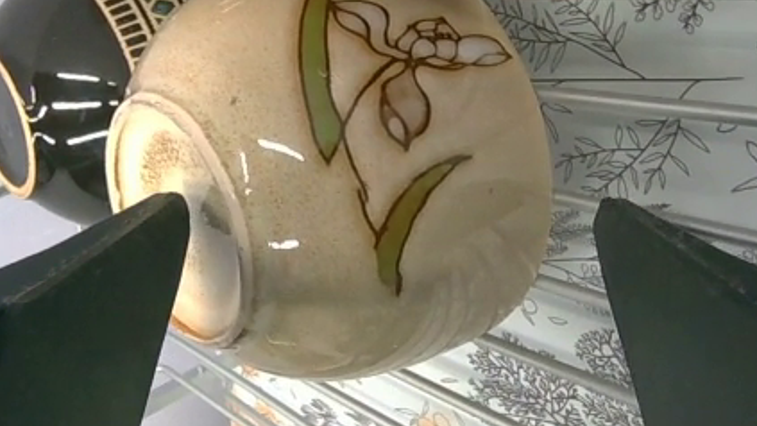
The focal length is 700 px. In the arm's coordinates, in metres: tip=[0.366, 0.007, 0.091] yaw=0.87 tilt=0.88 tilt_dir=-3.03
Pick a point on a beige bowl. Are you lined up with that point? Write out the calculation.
Beige bowl: pixel (337, 110)
Going straight down, the gripper lands at: (391, 211)
Error right in the image ≈ -0.002 m
Error up in the image ≈ 0.024 m
Image right, in the arm's axes = (cos(yaw), sin(yaw)) = (cos(0.87), sin(0.87)) = (0.645, 0.764)
Image up, in the arm's axes = (-sin(yaw), cos(yaw)) = (-0.764, 0.645)
Move = error right * image right + error up * image up = -0.002 * (0.645, 0.764) + 0.024 * (-0.764, 0.645) = (-0.020, 0.014) m
Target = tip + move = (0.366, 0.007) + (-0.020, 0.014) = (0.346, 0.021) m
Length of the move = sqrt((-0.020)^2 + 0.014^2) = 0.024 m
Lined up (within 0.02 m)? 0.024 >= 0.02, so no
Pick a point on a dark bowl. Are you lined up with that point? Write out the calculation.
Dark bowl: pixel (51, 61)
Going straight down, the gripper lands at: (391, 211)
Error right in the image ≈ -0.127 m
Error up in the image ≈ 0.014 m
Image right, in the arm's axes = (cos(yaw), sin(yaw)) = (cos(0.87), sin(0.87)) = (0.645, 0.764)
Image up, in the arm's axes = (-sin(yaw), cos(yaw)) = (-0.764, 0.645)
Move = error right * image right + error up * image up = -0.127 * (0.645, 0.764) + 0.014 * (-0.764, 0.645) = (-0.093, -0.088) m
Target = tip + move = (0.366, 0.007) + (-0.093, -0.088) = (0.273, -0.081) m
Length of the move = sqrt((-0.093)^2 + (-0.088)^2) = 0.128 m
Lined up (within 0.02 m)? 0.128 >= 0.02, so no
